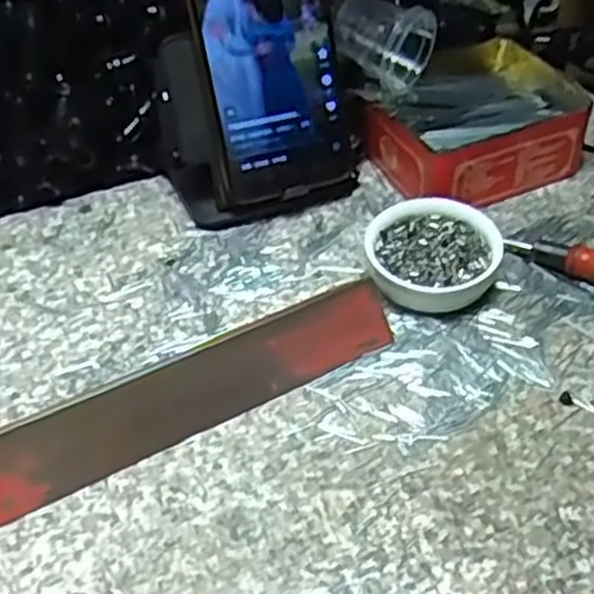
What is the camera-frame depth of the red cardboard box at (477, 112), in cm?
52.2
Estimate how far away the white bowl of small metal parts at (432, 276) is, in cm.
44.5
